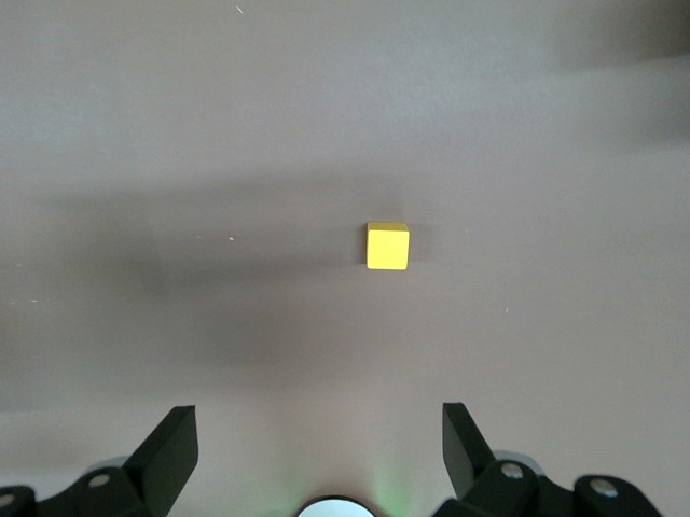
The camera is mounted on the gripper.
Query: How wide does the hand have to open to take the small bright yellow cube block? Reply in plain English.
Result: Close to 48mm.
